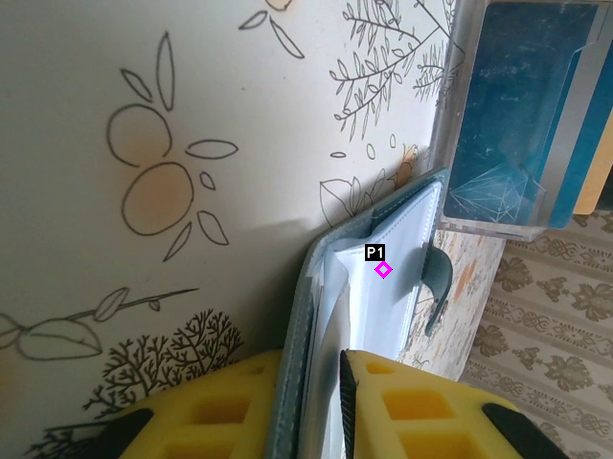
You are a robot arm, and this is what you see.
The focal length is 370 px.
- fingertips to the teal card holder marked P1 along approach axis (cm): 4
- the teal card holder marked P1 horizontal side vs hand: right
